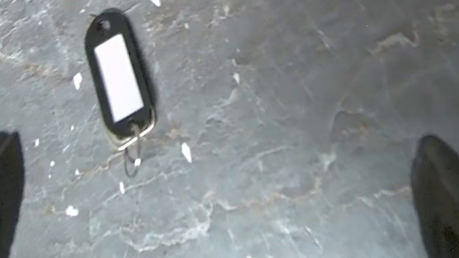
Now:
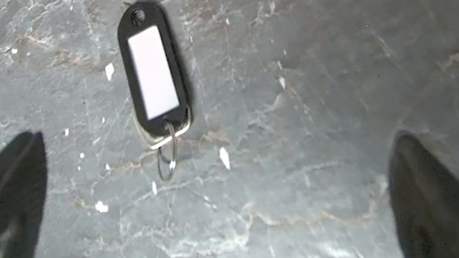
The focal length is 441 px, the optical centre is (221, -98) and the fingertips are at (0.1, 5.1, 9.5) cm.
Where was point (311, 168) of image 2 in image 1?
[264, 154]
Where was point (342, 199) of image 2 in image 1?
[291, 179]
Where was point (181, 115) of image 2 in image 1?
[146, 116]
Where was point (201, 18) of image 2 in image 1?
[162, 24]
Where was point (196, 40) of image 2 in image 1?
[159, 45]
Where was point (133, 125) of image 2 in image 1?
[100, 130]
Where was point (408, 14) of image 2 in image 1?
[343, 8]
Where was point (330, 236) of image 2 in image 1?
[282, 214]
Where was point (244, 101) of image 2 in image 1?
[203, 98]
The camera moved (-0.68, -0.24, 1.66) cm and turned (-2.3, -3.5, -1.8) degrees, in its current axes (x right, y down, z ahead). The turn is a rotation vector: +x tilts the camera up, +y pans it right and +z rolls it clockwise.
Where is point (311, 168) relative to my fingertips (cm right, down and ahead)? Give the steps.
Match in image 1: (264, 154)
Lens distortion: small
Corrected for the turn = (264, 154) rotated by (2.3, 3.5, 1.8) degrees = (283, 134)
Shift in y = 134 − 168 = -34 px
Pixels from centre = 134 − (-98) = 232 px
Depth = (focal length × move down − pixels from centre × move ahead) ÷ shift = (441 × (-0.24) − 232 × 1.66) ÷ (-34) = (-105.84 − 385.12) ÷ (-34) = -490.96 ÷ (-34) = 14.4 cm
Right of the camera ≈ 3.0 cm
Down from the camera ≈ 8.1 cm
From the fingertips = (right, down, depth) − fingertips = (3.0, 8.1, 14.4) − (0.1, 5.1, 9.5) = (2.9, 3.0, 4.9) cm
Is that point where the fingertips would close? no
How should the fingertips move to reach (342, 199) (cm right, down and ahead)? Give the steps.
Match in image 1: (291, 179)
Lens distortion: small
Corrected for the turn = (291, 179) rotated by (2.3, 3.5, 1.8) degrees = (308, 160)
Shift in y = 160 − 199 = -39 px
Pixels from centre = 160 − (-98) = 258 px
Depth = (focal length × move down − pixels from centre × move ahead) ÷ shift = (441 × (-0.24) − 258 × 1.66) ÷ (-39) = (-105.84 − 428.28) ÷ (-39) = -534.12 ÷ (-39) = 13.7 cm
Right of the camera ≈ 3.8 cm
Down from the camera ≈ 8.6 cm
From the fingertips = (right, down, depth) − fingertips = (3.8, 8.6, 13.7) − (0.1, 5.1, 9.5) = (3.7, 3.5, 4.2) cm
Is that point where the fingertips would close? no
